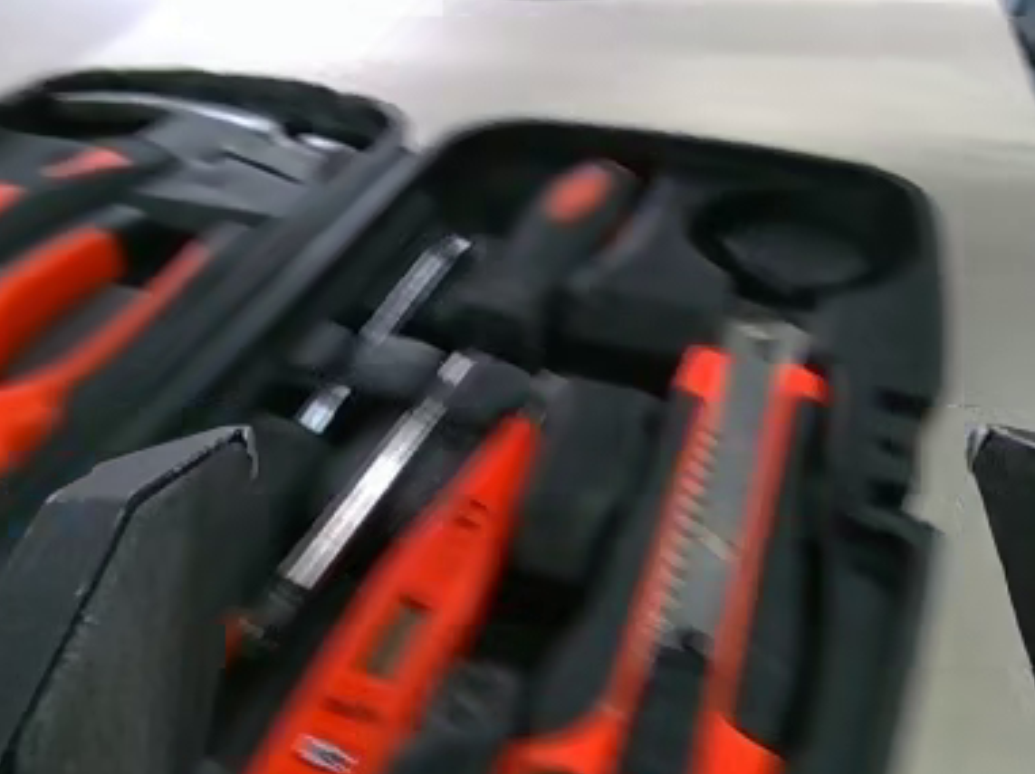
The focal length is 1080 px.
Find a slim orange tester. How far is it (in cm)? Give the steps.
Pixel: (376, 693)
Edge pixels: (329, 636), (434, 692)
Apparent size = sqrt((434 - 329)^2 + (692 - 636)^2) = 119 px
Actual size ≈ 1.9 cm
Distance from the camera = focal length * actual size / apparent size = 1080 * 1.9 / 119 = 17.2 cm
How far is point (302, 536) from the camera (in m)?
0.196
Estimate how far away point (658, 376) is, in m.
0.240
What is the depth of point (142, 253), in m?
0.267
